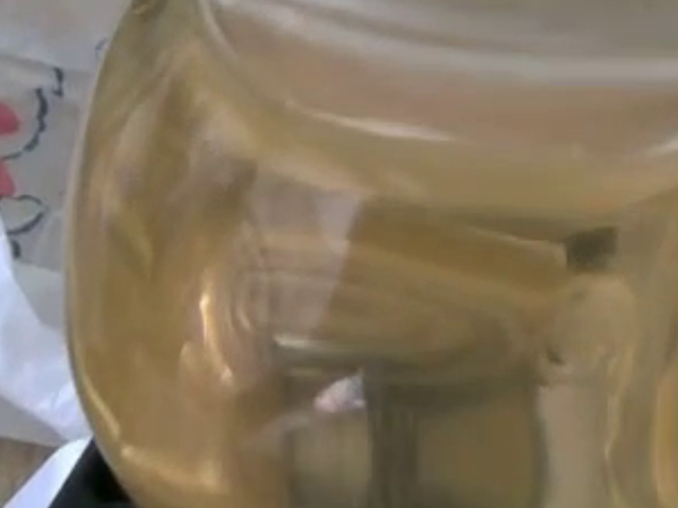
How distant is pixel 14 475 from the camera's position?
0.227 m

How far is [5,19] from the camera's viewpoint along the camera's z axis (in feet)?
1.061

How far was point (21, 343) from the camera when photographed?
20.1cm

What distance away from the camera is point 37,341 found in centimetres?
20.2

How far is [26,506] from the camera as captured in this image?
0.635ft

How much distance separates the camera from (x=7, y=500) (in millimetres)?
222
